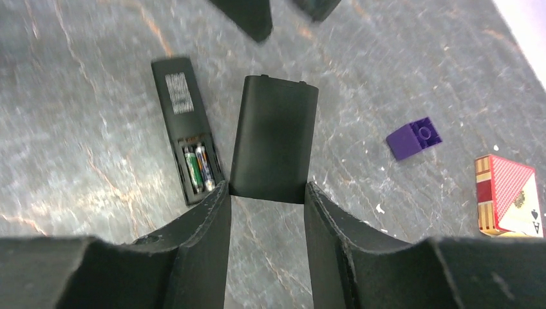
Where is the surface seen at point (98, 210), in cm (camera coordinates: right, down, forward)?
(-14.8, 4.7, 23.6)

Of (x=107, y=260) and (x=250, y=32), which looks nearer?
(x=107, y=260)

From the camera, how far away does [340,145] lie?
0.310m

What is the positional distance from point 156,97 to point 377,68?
10.70 inches

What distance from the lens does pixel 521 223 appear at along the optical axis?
12.06 inches

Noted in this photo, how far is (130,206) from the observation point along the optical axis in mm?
242

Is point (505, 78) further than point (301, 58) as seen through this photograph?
Yes

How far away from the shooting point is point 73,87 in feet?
0.867

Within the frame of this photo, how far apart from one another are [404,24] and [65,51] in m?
0.424

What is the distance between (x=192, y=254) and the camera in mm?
64

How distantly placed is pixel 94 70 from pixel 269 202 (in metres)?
0.217

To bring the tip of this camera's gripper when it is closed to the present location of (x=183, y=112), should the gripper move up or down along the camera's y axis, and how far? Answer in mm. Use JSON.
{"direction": "up", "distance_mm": 57}

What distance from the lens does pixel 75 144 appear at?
9.78 inches

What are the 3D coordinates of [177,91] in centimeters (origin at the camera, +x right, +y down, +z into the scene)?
(-9.2, -6.3, 27.0)

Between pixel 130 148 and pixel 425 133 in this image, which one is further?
pixel 425 133

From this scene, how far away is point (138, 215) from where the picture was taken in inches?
9.51

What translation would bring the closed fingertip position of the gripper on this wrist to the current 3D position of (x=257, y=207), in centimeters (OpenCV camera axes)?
(-1.2, 3.3, 11.8)

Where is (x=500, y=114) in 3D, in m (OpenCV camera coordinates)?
(0.320, -0.058, 0.385)

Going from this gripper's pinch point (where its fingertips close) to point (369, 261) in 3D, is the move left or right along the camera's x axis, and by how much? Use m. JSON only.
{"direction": "right", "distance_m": 0.018}

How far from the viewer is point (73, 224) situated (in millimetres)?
229

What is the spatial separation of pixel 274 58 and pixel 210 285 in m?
0.291

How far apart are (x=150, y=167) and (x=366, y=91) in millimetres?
261

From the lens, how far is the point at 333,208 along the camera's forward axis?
10.4cm

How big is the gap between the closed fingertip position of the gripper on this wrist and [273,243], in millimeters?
128

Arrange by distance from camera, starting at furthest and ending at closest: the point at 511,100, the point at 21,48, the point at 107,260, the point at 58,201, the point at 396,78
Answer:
the point at 511,100
the point at 396,78
the point at 21,48
the point at 58,201
the point at 107,260

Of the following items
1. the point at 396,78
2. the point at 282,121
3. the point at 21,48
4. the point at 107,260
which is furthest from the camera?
the point at 396,78

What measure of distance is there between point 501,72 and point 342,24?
259 millimetres
